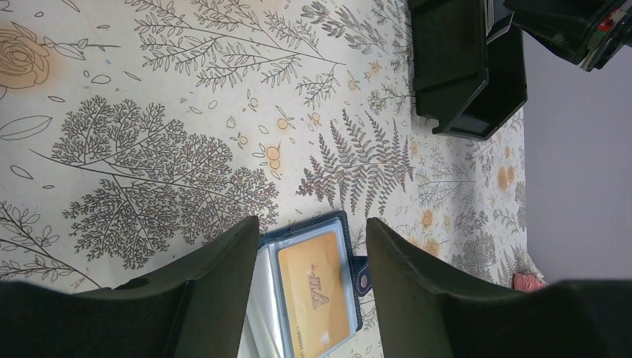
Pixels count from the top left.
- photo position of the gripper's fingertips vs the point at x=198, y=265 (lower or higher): higher
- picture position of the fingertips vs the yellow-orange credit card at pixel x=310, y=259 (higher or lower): higher
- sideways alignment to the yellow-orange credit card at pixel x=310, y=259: left: 0.3 centimeters
